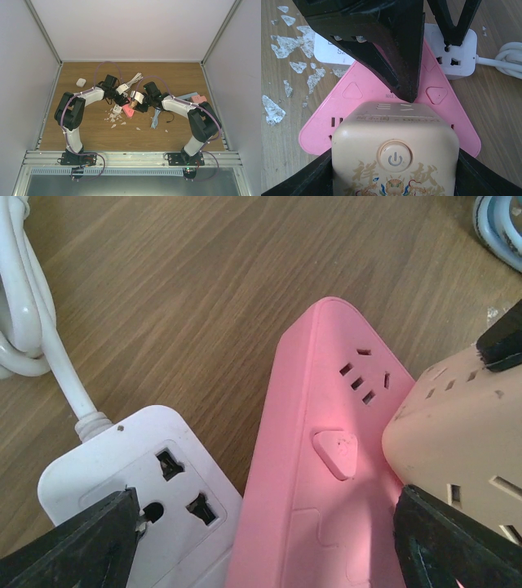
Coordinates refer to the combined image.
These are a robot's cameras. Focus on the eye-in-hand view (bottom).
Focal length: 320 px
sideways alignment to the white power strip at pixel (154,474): 4 centimeters to the left
